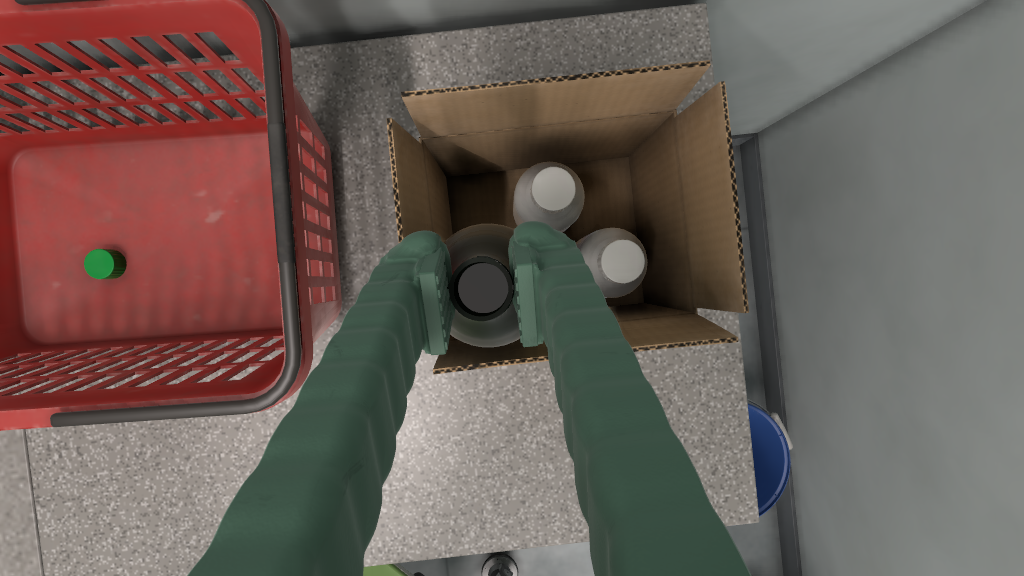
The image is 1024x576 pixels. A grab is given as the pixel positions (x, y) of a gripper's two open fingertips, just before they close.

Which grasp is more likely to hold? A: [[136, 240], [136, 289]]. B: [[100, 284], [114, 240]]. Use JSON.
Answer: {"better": "B", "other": "misses"}

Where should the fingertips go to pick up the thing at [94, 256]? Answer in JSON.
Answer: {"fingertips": [[110, 239], [110, 288]]}

